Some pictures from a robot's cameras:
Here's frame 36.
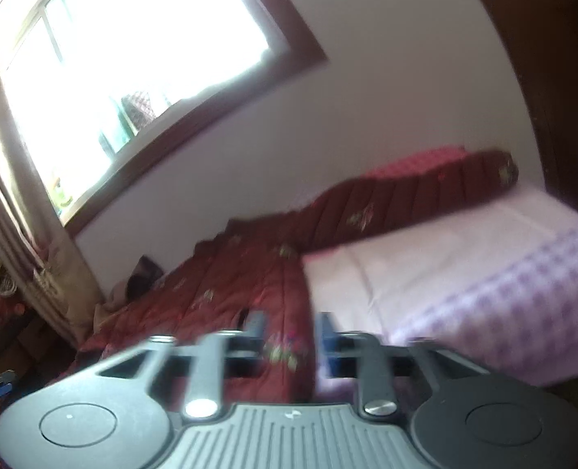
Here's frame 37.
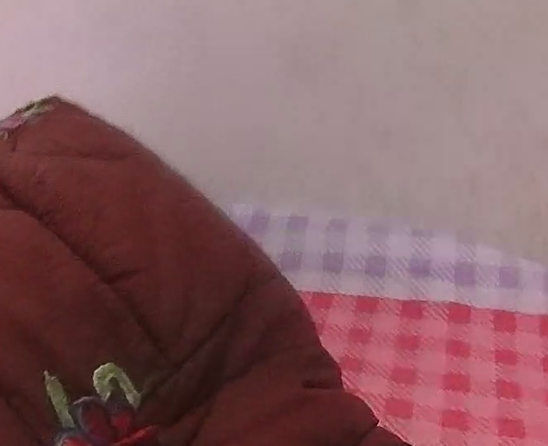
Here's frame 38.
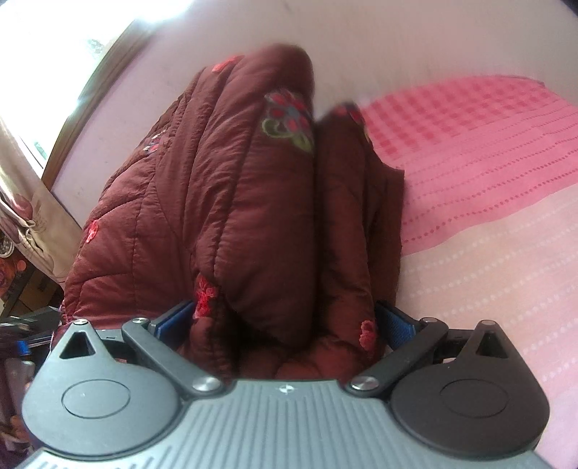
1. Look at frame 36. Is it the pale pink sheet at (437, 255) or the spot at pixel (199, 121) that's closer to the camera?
pale pink sheet at (437, 255)
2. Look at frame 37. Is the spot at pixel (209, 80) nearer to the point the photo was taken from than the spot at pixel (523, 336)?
No.
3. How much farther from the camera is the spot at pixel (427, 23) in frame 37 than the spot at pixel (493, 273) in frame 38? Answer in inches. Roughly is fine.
8
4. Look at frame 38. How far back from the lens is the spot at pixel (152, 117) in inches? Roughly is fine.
20
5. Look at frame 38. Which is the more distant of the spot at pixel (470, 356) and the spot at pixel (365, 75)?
spot at pixel (365, 75)
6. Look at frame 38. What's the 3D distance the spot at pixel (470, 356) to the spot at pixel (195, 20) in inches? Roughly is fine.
23
